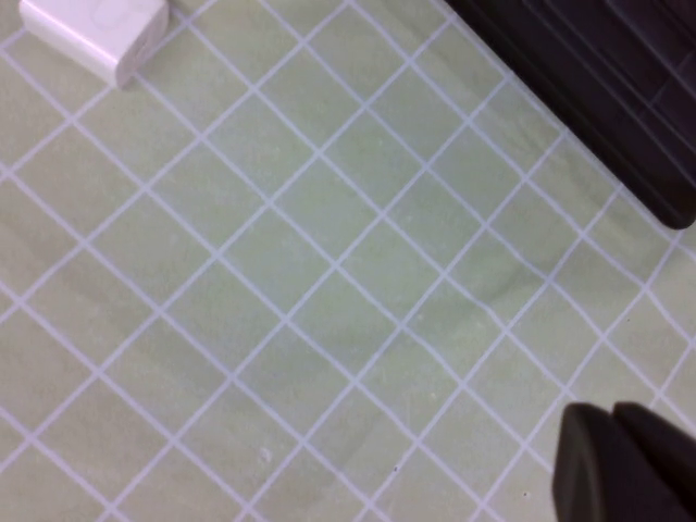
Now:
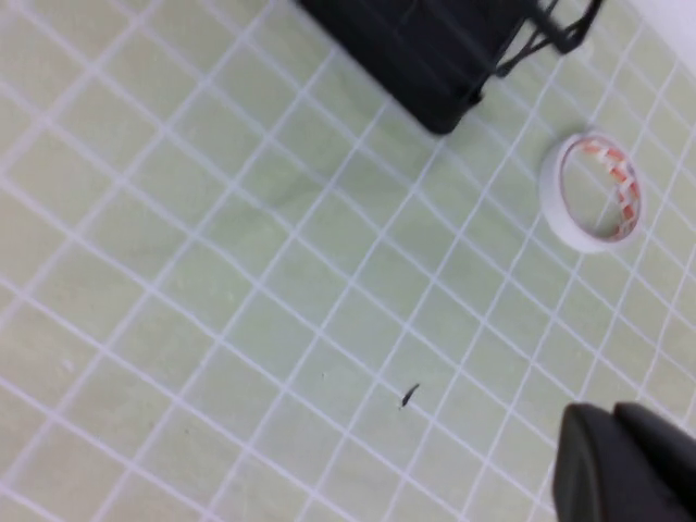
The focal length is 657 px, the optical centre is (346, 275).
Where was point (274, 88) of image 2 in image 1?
[496, 172]
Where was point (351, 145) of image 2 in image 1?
[575, 237]
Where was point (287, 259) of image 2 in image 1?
[496, 359]
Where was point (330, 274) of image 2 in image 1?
[541, 380]
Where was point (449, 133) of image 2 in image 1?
[687, 227]
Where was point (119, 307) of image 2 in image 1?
[321, 397]
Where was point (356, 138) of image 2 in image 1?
[580, 230]
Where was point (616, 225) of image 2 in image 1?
out of view
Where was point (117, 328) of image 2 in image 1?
[318, 421]
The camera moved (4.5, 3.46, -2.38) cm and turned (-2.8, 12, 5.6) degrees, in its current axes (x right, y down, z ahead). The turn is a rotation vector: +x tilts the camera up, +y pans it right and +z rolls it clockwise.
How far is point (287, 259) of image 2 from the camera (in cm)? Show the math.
Match in image 1: (496, 359)
Lens distortion: small
Corrected for the turn = (496, 359) rotated by (2.8, -12, -5.6) degrees = (361, 317)
Disparity in x = 361 - 287 = 74 px
Pixels from centre = 361 - 346 = 15 px
Depth = (focal length * move right - pixels from centre * move ahead) / disparity = (657 * 4.5 - 15 * (-2.38)) / 74 = (2956.5 - (-35.7)) / 74 = 2992.2 / 74 = 40.4 cm
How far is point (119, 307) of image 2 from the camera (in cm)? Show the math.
Match in image 1: (321, 397)
Lens distortion: small
Corrected for the turn = (321, 397) rotated by (2.8, -12, -5.6) degrees = (192, 376)
Disparity in x = 192 - 119 = 73 px
Pixels from centre = 192 - 346 = -154 px
Depth = (focal length * move right - pixels from centre * move ahead) / disparity = (657 * 4.5 - (-154) * (-2.38)) / 73 = (2956.5 - 366.52) / 73 = 2589.98 / 73 = 35.5 cm
